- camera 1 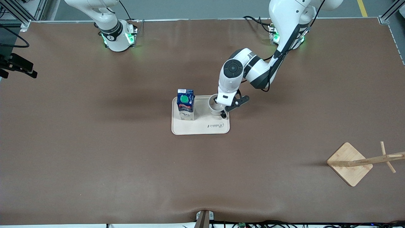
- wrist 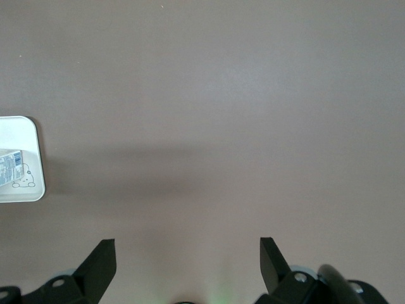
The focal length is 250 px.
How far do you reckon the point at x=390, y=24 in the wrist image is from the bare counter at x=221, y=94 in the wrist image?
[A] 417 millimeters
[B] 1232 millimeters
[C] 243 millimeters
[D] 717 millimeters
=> A
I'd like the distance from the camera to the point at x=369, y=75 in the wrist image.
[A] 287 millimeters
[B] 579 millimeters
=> B
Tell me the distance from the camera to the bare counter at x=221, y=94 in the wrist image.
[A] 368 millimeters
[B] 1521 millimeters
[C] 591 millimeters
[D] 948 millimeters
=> C
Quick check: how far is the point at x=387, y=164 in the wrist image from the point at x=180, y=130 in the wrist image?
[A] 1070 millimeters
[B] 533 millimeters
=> B
